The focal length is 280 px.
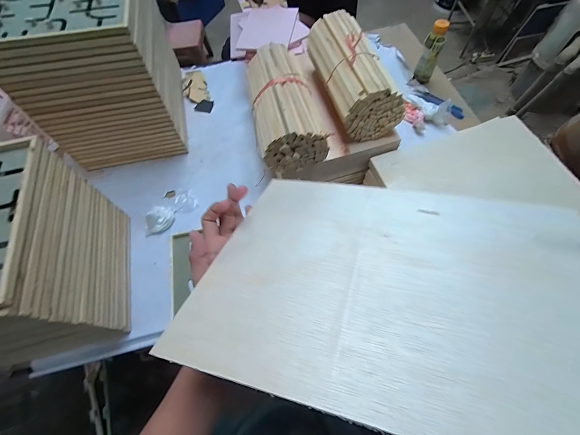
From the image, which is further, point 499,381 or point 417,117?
point 417,117

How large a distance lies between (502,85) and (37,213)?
2.537 metres

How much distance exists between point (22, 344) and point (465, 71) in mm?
2777

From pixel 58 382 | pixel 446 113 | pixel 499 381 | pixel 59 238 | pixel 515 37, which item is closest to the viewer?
pixel 499 381

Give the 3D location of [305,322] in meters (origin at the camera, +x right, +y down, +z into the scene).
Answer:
(0.014, 0.095, 0.252)

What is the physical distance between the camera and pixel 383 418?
188 mm

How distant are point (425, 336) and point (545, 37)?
224.8cm

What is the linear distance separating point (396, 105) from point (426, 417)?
59.5cm

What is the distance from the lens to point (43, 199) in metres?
0.477

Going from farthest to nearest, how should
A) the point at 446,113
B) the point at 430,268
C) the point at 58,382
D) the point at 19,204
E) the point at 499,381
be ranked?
the point at 58,382 > the point at 446,113 > the point at 19,204 > the point at 430,268 > the point at 499,381

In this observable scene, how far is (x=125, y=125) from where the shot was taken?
2.462ft

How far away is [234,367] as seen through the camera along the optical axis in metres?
0.222

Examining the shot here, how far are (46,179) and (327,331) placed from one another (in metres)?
0.549

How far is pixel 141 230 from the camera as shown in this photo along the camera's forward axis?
75.2 cm

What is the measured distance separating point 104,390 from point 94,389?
7.1 cm

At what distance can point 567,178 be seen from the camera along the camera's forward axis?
576mm

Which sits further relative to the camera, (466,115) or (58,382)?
(58,382)

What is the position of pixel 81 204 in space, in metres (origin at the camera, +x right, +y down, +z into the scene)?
(-0.430, -0.027, 0.579)

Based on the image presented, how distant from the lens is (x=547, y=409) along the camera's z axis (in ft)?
0.601

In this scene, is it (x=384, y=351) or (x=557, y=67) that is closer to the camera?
(x=384, y=351)

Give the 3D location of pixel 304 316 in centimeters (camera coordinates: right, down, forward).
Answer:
(1.3, 9.1, 25.7)

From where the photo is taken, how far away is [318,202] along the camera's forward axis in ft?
1.277

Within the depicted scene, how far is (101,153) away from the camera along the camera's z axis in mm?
804
